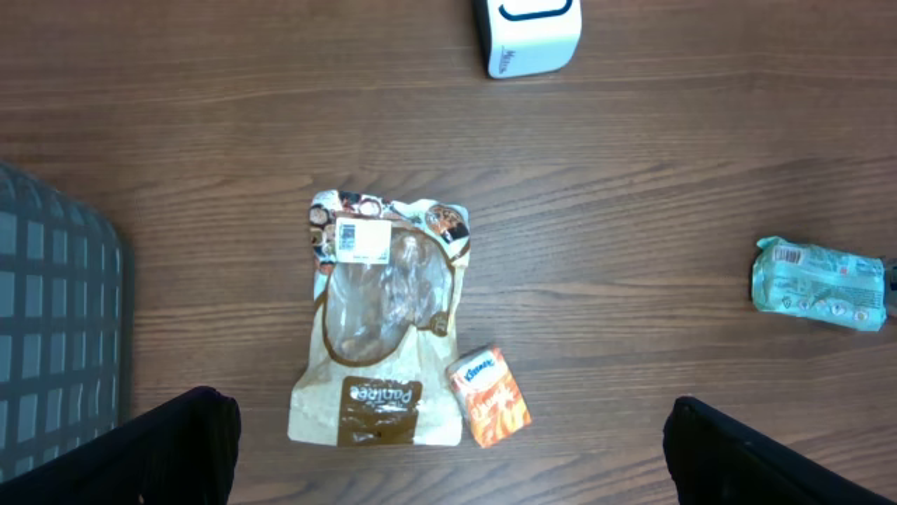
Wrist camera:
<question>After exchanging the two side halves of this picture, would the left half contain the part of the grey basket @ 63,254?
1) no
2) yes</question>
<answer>1</answer>
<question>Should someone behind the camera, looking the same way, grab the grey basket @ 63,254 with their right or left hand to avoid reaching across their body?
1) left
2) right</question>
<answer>1</answer>
